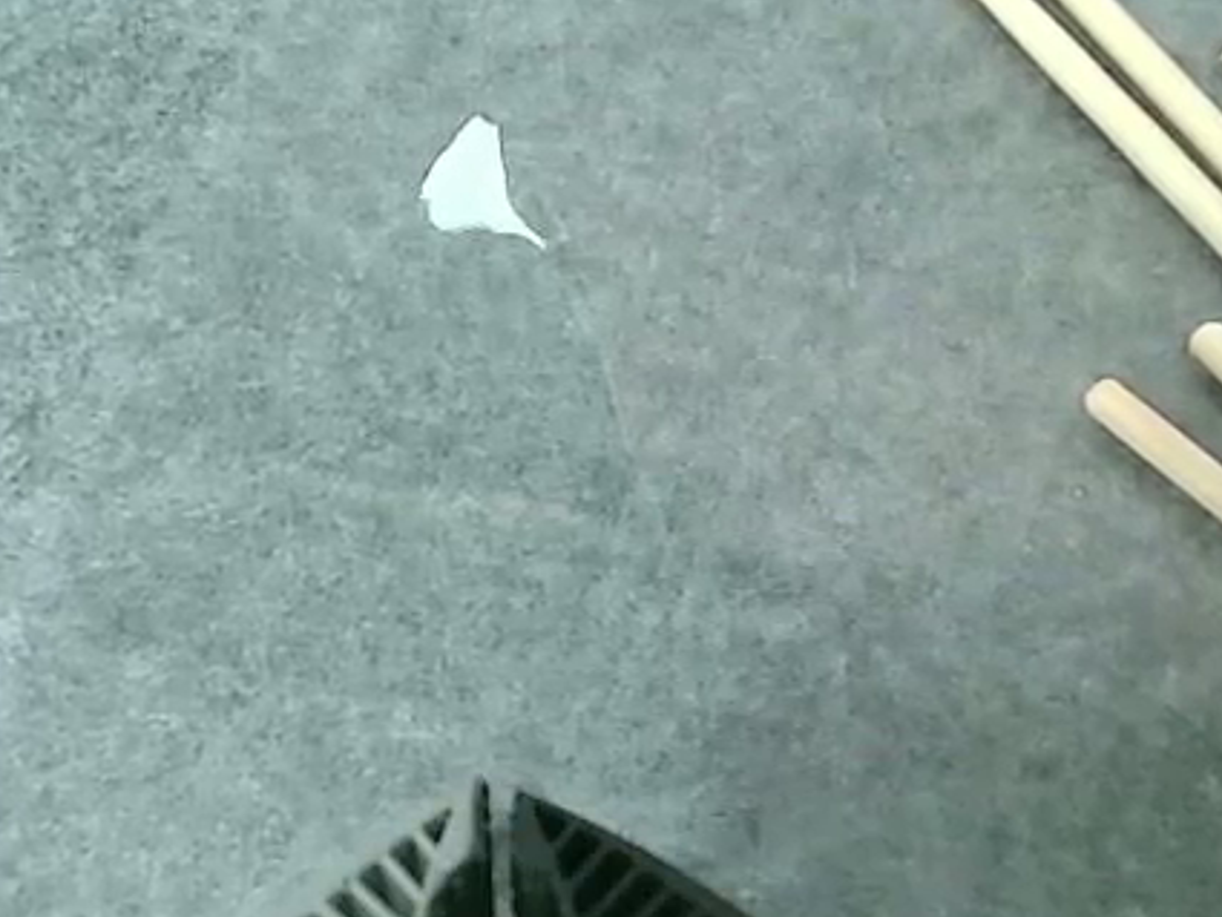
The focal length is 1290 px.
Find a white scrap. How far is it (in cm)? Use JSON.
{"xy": [475, 182], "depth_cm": 20.5}
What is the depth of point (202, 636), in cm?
19.5
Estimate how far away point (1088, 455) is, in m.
0.187
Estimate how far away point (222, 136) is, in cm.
21.1
